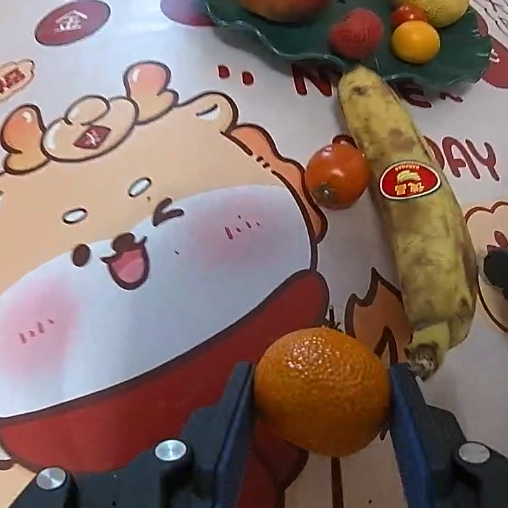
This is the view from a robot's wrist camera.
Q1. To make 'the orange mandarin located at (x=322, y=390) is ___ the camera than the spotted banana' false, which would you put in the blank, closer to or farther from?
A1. farther from

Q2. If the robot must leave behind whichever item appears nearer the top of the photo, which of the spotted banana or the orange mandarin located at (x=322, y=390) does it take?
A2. the orange mandarin

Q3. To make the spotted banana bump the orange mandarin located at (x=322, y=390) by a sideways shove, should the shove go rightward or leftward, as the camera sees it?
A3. leftward

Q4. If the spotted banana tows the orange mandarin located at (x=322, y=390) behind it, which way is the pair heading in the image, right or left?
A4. right

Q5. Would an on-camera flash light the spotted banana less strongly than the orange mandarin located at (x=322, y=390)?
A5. yes

